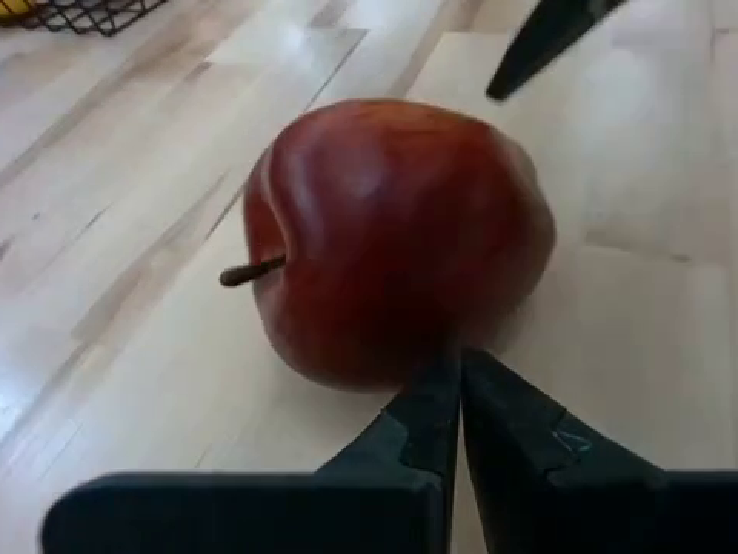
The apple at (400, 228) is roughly 7.1 centimetres across.
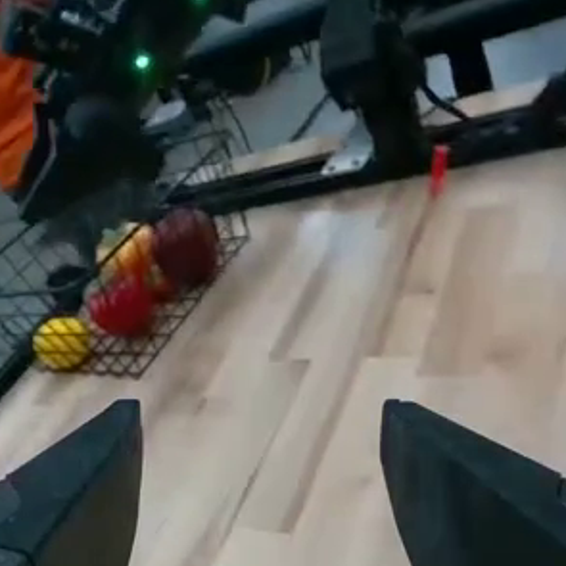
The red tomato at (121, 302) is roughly 6.5 centimetres across.
